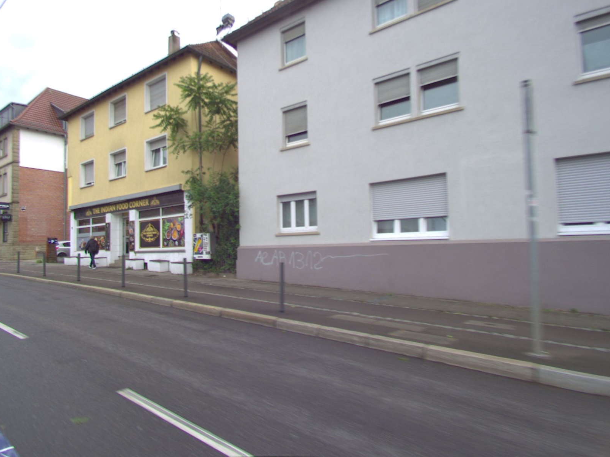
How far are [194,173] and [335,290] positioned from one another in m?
8.15

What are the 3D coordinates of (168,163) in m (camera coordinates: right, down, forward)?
(-6.14, -2.84, 16.72)

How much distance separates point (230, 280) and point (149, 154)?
834 centimetres

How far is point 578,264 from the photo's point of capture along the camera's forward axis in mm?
8330

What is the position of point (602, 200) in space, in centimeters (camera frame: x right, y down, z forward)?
(617, -56, 839)

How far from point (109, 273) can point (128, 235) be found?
428 centimetres

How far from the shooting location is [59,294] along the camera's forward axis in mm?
10120

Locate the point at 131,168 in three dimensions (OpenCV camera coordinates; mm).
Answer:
(-8746, -2945, 18543)

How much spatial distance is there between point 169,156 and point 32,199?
21225 millimetres

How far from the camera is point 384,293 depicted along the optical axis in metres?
10.7

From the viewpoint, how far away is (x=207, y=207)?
44.1 feet

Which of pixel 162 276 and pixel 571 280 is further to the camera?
pixel 162 276

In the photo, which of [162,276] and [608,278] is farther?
[162,276]

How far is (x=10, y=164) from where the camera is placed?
2958 centimetres

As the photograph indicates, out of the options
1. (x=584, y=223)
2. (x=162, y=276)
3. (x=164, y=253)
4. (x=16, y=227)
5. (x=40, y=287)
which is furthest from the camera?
(x=16, y=227)

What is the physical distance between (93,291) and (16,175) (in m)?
26.0

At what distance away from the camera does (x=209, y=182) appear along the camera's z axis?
16592 mm

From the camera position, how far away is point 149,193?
17306mm

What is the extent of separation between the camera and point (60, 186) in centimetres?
3185

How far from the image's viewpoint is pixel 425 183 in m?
10.5

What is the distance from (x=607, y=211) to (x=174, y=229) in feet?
48.6

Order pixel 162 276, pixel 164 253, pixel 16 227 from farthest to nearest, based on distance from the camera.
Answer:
pixel 16 227 > pixel 164 253 > pixel 162 276

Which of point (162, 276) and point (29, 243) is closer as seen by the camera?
point (162, 276)
